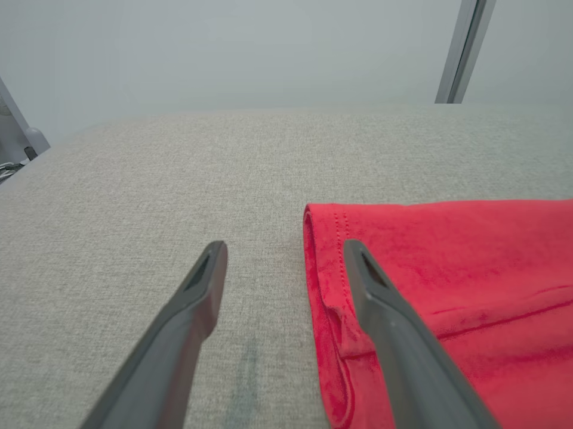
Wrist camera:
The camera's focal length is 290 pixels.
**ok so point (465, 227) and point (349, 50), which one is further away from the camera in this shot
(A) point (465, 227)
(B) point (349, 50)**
B

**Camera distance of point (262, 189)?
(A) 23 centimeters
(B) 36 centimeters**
A

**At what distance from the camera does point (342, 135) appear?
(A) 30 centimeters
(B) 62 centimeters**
A

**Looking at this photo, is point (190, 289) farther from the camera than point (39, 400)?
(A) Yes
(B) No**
B

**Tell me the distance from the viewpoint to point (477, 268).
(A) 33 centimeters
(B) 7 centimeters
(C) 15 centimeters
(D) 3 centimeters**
C

